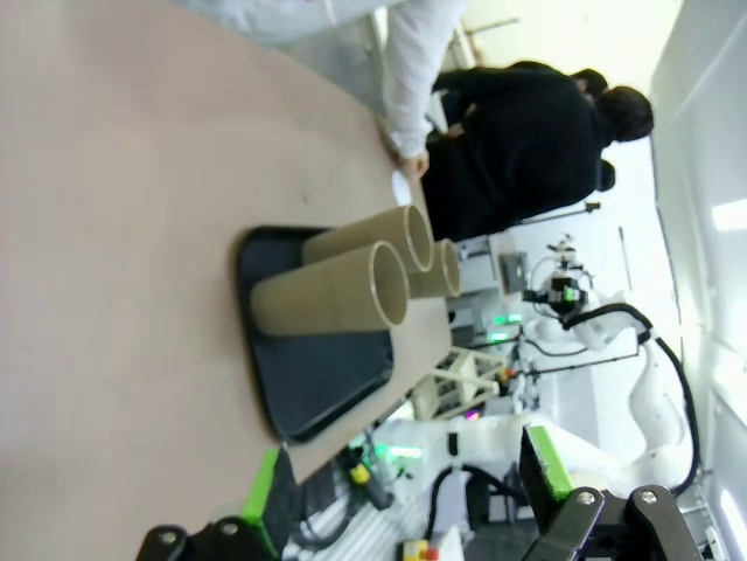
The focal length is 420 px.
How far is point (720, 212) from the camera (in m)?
2.593
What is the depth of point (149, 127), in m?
0.354
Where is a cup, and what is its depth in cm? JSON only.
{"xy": [354, 291], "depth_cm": 38.8}
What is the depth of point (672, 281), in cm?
327.5
